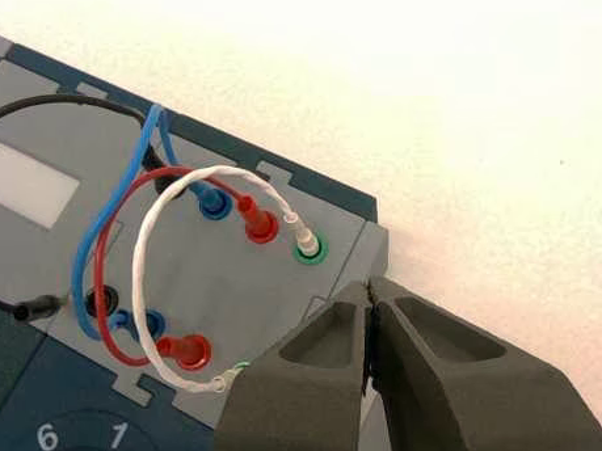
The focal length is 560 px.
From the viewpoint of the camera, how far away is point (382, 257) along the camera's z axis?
9.22 inches

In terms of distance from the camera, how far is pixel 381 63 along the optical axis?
32.1 centimetres

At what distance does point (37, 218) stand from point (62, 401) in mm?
79

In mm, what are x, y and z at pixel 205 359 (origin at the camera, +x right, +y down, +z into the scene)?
(-36, 52, 219)

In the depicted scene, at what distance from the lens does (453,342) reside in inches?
3.81

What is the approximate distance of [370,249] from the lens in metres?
0.223

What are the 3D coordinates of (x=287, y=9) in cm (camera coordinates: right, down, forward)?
(-0.7, -12.8, 32.6)

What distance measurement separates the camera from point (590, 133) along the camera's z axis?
1.003ft

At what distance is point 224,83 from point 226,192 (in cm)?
10.6

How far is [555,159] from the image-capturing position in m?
0.305

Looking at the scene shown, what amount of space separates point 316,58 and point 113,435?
21.8 cm

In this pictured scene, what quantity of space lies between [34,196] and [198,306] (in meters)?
0.093

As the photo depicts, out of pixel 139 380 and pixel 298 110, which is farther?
pixel 298 110

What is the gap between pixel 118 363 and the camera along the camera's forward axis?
0.225m

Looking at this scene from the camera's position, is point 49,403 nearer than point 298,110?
Yes

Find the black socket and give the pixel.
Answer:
(112, 298)

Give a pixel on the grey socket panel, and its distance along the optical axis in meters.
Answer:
[209,266], 0.231 meters

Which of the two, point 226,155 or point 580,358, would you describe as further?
point 580,358

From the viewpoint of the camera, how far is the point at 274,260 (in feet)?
0.748
